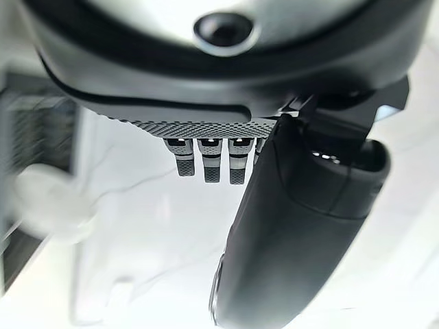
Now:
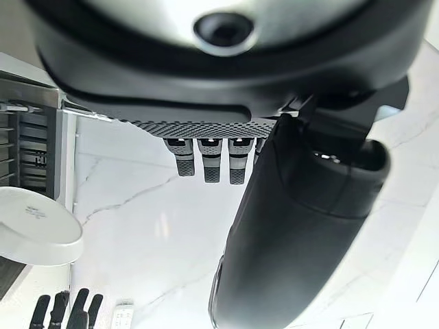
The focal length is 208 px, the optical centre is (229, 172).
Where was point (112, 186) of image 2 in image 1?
[120, 170]
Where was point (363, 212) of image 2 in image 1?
on the gripper
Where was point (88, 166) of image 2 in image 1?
[99, 151]
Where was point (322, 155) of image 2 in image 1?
on the gripper
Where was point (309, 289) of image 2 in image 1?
on the gripper
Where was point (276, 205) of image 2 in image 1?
on the gripper
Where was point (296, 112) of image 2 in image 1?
on the gripper
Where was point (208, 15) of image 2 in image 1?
on the gripper
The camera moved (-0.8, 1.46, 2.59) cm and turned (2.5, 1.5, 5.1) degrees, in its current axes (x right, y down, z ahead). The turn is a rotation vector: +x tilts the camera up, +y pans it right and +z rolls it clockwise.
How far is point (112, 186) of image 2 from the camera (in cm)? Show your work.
Match in image 1: (120, 170)
Lens distortion: small
With the camera's turn undone = (120, 170) rotated by (-2.5, -1.5, -5.1) degrees = (113, 189)
Parallax in y = 189 - 186 = 3 px, too small to triangulate
Estimated depth ~ 66.7 cm
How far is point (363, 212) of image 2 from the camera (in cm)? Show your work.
Match in image 1: it moves with the camera, so can't triangulate
Estimated depth ~ 6.0 cm
